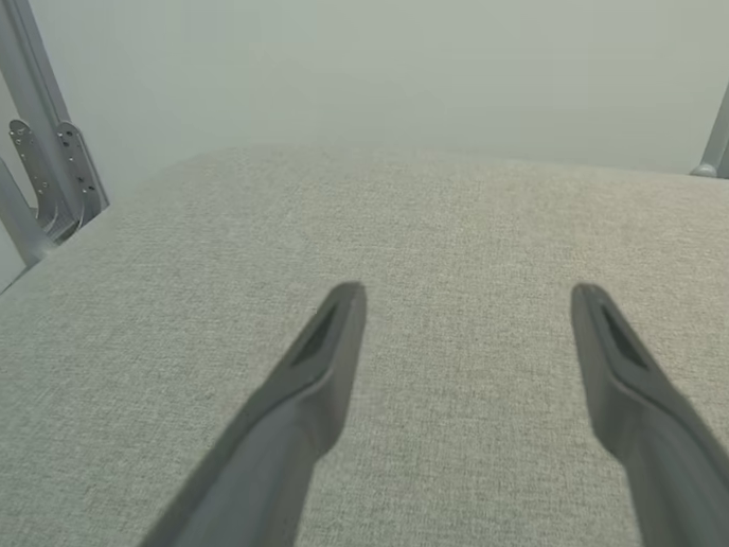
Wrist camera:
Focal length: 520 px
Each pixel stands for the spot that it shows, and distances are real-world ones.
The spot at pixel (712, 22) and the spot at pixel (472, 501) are 604 mm apart.
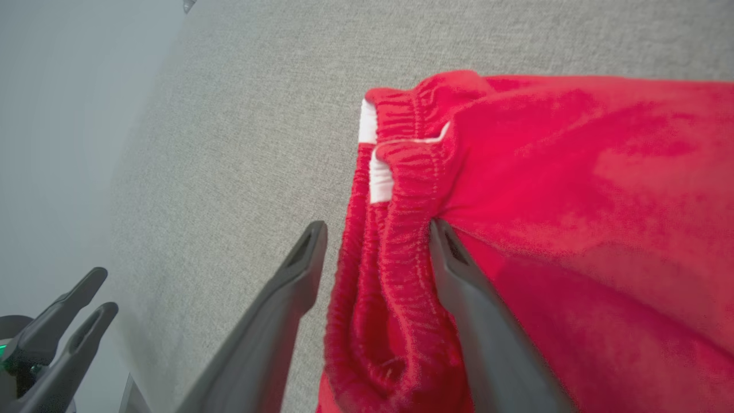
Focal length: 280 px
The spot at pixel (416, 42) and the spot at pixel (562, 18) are 76 mm apart.
